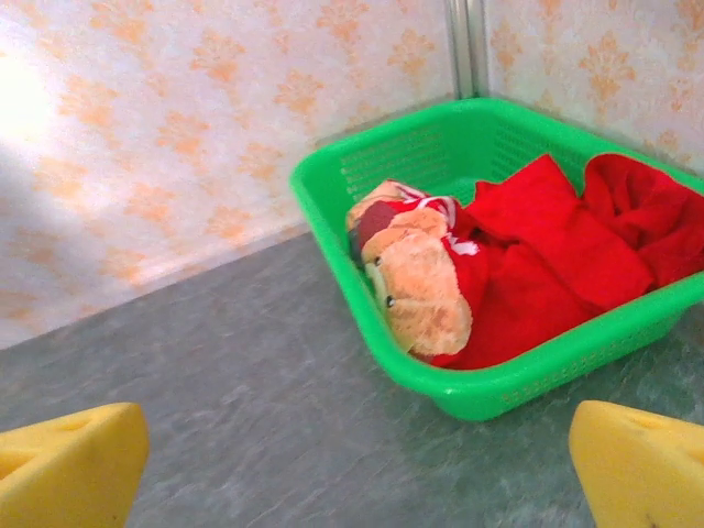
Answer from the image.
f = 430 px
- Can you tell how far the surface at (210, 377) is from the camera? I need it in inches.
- 16.0 in
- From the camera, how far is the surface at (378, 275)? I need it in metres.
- 0.346 m
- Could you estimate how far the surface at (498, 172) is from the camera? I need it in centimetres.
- 51.5 cm
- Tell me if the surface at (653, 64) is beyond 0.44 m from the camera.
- No
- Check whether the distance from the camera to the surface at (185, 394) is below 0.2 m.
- No
